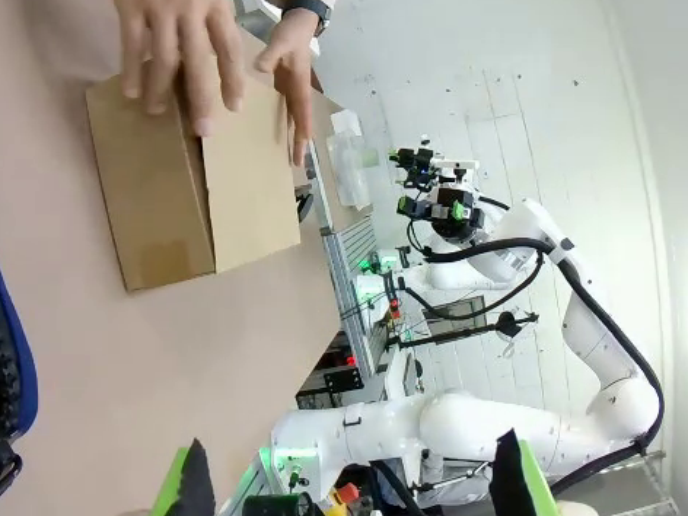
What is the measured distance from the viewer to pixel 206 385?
1.674 feet

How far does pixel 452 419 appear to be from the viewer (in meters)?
0.863

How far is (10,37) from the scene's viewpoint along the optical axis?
31.4 centimetres

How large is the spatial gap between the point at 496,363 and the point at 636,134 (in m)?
1.788

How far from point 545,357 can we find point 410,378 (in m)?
1.327

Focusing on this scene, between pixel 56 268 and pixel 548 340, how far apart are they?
134.87 inches

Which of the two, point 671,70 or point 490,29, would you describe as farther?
point 490,29

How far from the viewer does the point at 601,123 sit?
3005 millimetres

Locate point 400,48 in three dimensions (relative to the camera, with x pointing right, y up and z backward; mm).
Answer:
(352, 1287, -3071)

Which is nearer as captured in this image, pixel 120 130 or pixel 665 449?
pixel 120 130

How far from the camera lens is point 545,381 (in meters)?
3.397

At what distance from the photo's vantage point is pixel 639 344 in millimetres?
3220

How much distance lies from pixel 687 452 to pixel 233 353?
3623 millimetres

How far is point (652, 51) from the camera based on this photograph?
250.2 centimetres

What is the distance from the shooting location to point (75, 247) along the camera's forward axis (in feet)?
1.183

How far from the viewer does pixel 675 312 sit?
9.763ft

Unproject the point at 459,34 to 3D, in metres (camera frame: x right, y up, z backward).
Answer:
(0.717, 1.376, -3.002)

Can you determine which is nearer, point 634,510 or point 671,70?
point 671,70

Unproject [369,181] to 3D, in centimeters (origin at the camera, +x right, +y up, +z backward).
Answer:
(15.8, 47.1, -322.0)

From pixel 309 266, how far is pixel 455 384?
282.3 cm

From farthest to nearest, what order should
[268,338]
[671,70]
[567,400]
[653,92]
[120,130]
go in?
[567,400]
[653,92]
[671,70]
[268,338]
[120,130]

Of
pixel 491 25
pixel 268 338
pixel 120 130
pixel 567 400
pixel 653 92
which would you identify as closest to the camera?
pixel 120 130

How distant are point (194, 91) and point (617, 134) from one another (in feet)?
10.820
